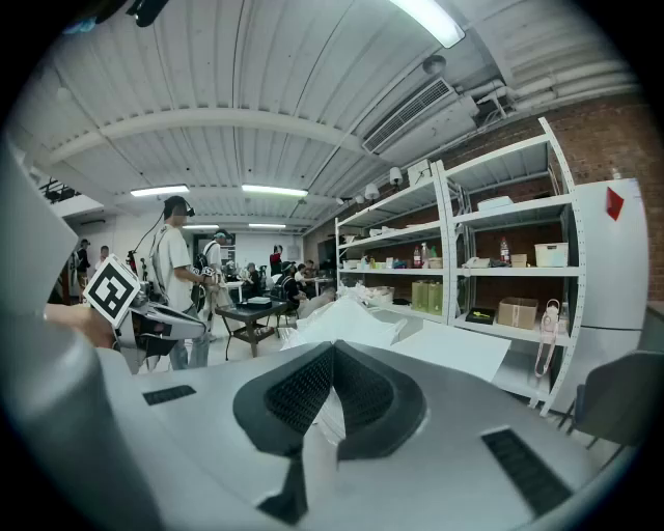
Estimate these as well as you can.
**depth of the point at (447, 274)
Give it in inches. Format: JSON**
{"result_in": 45}

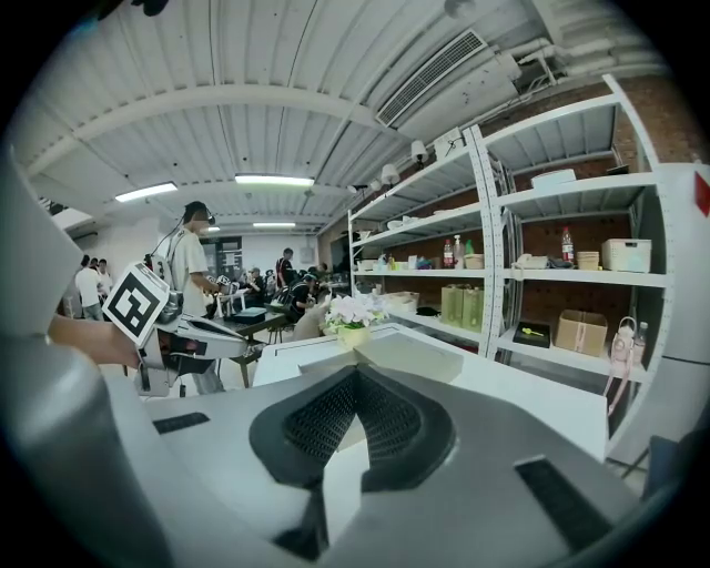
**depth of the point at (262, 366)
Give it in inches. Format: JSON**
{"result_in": 17}

